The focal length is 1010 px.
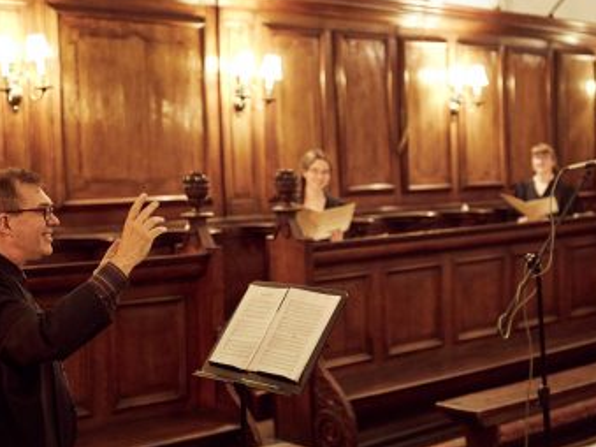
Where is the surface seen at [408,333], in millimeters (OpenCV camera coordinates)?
(672, 666, 6091)

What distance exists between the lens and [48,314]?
2.73 metres

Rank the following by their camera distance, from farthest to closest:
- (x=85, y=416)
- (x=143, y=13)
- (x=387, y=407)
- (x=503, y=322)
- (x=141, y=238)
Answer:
1. (x=143, y=13)
2. (x=503, y=322)
3. (x=387, y=407)
4. (x=85, y=416)
5. (x=141, y=238)

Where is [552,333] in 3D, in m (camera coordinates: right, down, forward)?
(1.75, 0.76, 6.88)

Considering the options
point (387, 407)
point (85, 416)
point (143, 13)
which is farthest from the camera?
point (143, 13)

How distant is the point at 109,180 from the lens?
307 inches

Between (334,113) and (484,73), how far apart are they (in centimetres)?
200

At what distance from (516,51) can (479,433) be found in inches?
262

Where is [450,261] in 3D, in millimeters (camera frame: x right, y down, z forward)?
(960, 237, 6301)

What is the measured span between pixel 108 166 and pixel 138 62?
860 millimetres

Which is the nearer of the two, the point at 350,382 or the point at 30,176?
the point at 30,176

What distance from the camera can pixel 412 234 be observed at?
6.01m

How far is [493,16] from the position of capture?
10.6 meters

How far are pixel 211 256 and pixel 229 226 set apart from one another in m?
3.22

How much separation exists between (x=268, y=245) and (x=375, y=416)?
1.14 meters

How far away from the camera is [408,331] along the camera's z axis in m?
6.09

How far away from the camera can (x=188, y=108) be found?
27.0ft

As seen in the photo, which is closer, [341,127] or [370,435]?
[370,435]

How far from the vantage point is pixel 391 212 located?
31.3 feet

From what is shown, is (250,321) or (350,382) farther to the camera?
(350,382)

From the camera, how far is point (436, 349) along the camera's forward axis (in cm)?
622

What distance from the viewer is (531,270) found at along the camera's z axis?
4.38 meters

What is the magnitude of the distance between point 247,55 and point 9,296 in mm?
5937
